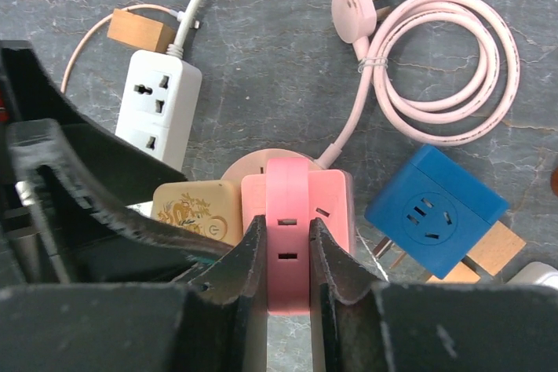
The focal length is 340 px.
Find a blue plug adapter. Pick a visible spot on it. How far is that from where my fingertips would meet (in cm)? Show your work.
Where the fingertips would meet: at (290, 223), depth ~ 15.0 cm
Blue plug adapter: at (435, 209), depth ~ 19.7 cm
Forward = object depth - fingertip depth = 19.7 - 15.0 = 4.7 cm
Right of the fingertips ~ 8.4 cm
Down from the fingertips ~ -0.3 cm
Total distance = sqrt(forward**2 + right**2 + down**2) = sqrt(4.7**2 + 8.4**2 + (-0.3)**2) = 9.6 cm
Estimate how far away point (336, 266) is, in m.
0.091
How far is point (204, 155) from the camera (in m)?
0.294
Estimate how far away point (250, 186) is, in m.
0.190
